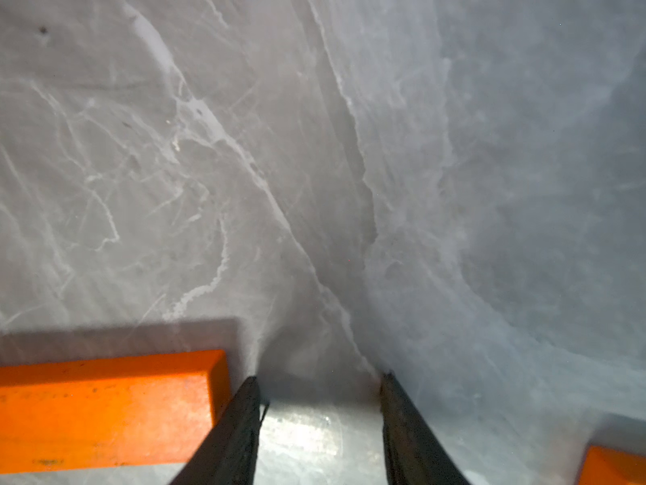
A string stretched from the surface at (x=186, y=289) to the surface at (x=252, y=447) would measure 0.05 meters.
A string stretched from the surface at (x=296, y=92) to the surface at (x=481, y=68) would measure 0.06 meters.
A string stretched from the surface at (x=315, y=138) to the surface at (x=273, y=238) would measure 0.04 meters.
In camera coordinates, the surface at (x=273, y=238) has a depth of 0.10 meters.
